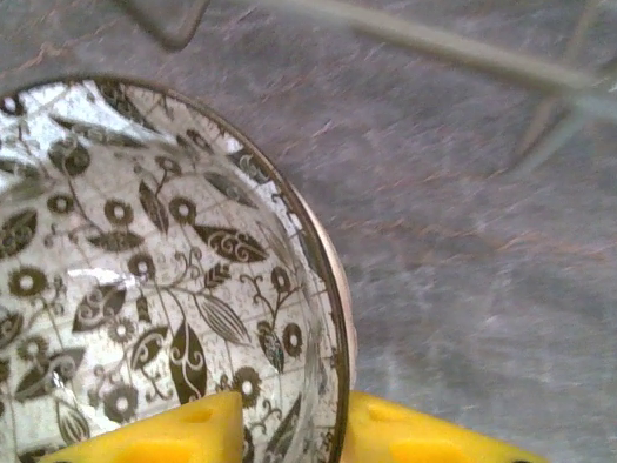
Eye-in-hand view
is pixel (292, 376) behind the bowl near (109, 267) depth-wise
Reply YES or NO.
NO.
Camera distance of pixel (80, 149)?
11.4cm.
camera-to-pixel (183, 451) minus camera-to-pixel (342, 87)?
-10.2cm.
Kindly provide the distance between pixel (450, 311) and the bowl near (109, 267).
11.0cm.
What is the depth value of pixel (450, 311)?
15.4cm.
